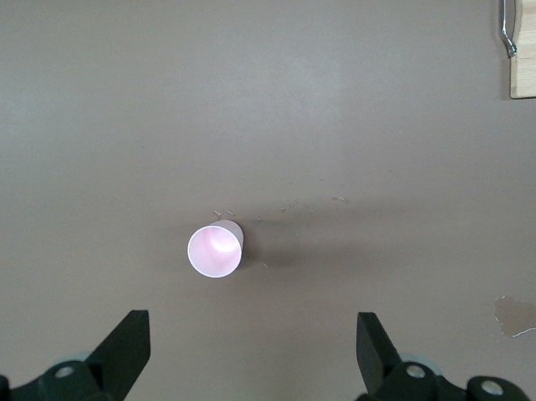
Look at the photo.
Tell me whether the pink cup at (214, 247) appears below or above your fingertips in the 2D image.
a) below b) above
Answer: b)
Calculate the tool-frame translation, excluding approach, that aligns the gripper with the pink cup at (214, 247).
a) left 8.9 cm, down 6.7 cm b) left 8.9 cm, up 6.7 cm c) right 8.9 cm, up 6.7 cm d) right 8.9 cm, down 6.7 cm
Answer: a)
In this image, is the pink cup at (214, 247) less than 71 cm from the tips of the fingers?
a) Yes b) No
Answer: a)
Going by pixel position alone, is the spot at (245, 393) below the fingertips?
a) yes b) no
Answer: a)
